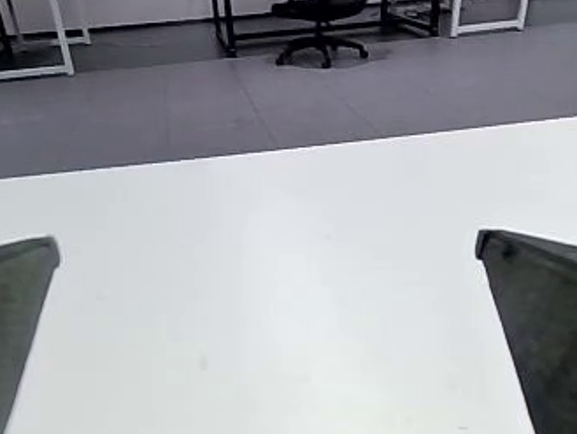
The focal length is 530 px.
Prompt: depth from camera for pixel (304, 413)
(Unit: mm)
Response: 197

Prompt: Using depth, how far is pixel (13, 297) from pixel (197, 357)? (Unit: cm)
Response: 14.5

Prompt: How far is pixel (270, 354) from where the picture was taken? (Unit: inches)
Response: 8.7

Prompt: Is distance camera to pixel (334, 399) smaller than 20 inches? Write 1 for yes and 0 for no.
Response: 1

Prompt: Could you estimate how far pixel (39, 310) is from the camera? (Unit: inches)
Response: 3.7

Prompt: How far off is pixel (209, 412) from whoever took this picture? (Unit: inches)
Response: 7.8

